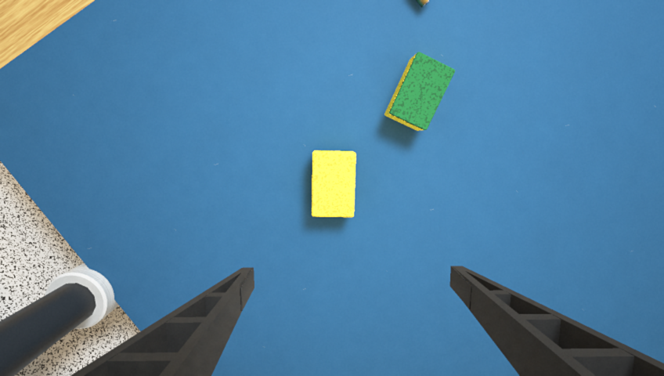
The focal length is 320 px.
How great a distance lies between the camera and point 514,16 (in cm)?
45.0

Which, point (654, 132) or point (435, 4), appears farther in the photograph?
point (654, 132)

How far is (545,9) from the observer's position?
45.0cm

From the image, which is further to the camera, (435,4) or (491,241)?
(491,241)

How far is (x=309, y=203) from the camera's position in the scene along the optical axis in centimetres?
48.3

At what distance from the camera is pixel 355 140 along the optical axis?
471 mm

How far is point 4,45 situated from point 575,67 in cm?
188.5

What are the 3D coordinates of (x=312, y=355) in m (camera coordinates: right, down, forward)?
(-0.031, 0.272, 0.523)

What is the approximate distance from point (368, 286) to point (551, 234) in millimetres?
298

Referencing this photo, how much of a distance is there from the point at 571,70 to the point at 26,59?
0.77 meters

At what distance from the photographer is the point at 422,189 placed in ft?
1.59

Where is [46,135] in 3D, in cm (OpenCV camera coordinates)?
(-40.7, -7.5, 45.8)

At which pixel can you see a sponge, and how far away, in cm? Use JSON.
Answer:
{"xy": [333, 183], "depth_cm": 44.1}

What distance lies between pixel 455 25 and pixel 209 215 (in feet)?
1.47

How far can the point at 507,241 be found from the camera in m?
0.50

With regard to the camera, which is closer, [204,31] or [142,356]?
[142,356]

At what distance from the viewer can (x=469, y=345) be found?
1.731 feet

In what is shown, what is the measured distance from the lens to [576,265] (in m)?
0.51
